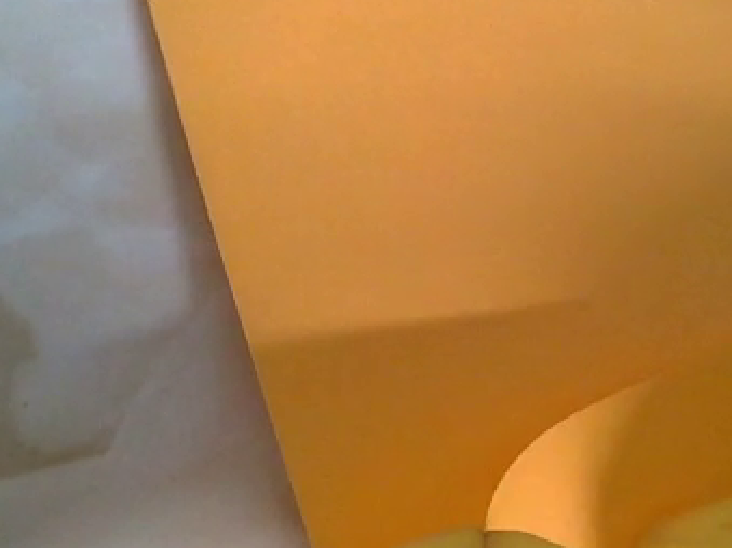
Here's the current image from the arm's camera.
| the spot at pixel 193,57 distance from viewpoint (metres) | 0.124 |
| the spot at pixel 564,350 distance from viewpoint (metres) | 0.142 |
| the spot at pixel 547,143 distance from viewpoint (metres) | 0.147 |
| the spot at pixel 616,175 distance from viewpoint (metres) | 0.150 |
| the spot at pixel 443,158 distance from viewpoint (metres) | 0.140 |
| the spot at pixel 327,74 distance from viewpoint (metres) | 0.133 |
